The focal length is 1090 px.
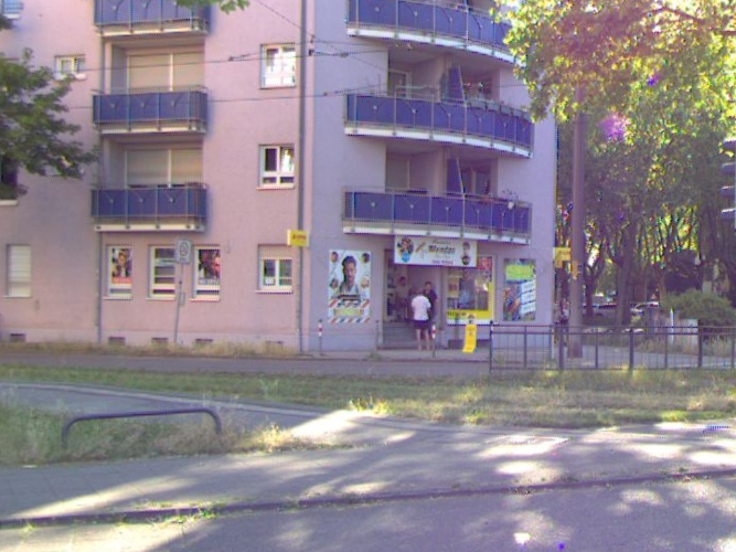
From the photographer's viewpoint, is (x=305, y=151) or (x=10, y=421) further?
(x=305, y=151)

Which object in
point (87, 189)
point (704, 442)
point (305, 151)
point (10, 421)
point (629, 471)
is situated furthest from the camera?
point (87, 189)

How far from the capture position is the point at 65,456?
11.4 m

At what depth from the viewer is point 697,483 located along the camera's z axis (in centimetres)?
904

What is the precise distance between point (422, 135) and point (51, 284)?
39.3 ft

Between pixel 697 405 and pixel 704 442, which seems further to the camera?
pixel 697 405

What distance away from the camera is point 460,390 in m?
17.6

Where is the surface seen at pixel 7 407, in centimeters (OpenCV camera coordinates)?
(-418, 152, 1408)

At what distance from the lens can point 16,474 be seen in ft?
33.8

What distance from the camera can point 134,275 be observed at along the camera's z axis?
112 feet

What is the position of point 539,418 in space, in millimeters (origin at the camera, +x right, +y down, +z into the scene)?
(2201, 1786, 13933)

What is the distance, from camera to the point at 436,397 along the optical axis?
15.6m

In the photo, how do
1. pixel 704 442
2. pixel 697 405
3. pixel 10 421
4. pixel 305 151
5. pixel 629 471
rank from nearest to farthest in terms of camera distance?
pixel 629 471 < pixel 704 442 < pixel 10 421 < pixel 697 405 < pixel 305 151

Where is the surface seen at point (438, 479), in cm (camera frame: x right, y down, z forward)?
(60, 165, 922)

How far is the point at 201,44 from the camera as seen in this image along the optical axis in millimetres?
33250

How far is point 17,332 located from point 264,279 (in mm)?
6629

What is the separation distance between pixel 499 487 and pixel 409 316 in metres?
23.6

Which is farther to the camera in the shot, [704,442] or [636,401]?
[636,401]

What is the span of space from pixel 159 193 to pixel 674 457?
25007mm

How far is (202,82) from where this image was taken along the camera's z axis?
109ft

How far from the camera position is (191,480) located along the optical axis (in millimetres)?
9596

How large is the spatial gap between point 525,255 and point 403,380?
1732cm

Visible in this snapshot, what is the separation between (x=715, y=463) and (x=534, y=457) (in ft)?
5.73
